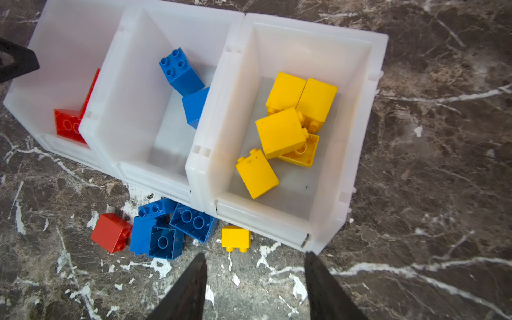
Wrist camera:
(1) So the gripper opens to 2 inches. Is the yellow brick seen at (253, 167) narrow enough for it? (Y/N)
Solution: Y.
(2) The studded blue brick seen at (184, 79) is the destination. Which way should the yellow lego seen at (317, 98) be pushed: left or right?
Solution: Left.
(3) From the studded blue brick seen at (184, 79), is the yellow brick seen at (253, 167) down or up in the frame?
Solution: Down.
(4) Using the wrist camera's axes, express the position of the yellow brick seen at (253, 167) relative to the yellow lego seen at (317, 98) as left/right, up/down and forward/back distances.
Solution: Left: 2.6 inches / down: 2.6 inches / forward: 0.0 inches.
